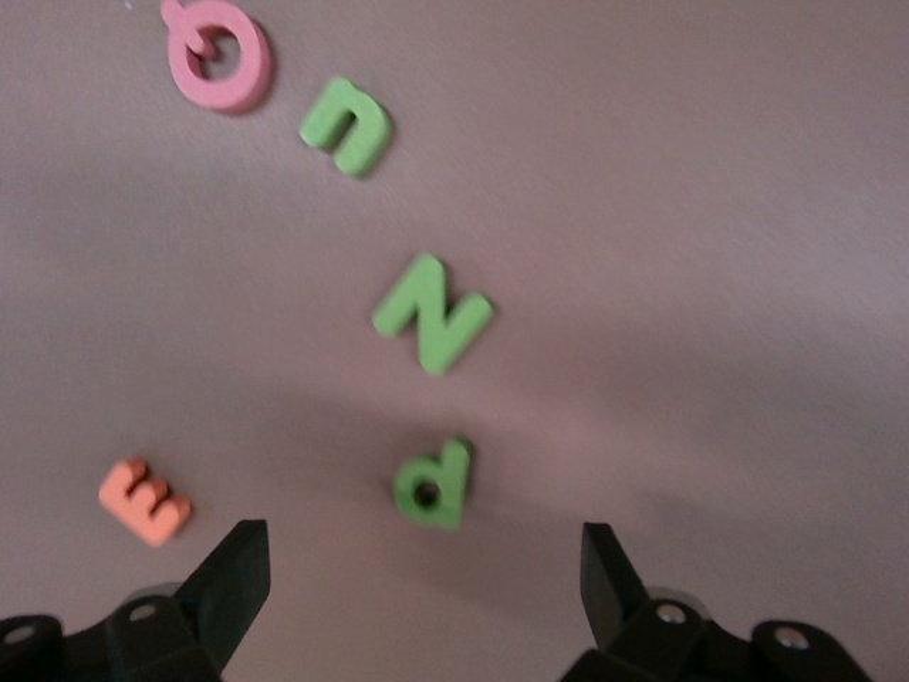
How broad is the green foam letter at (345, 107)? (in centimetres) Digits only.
2.6
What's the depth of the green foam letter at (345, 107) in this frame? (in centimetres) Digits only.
17.5
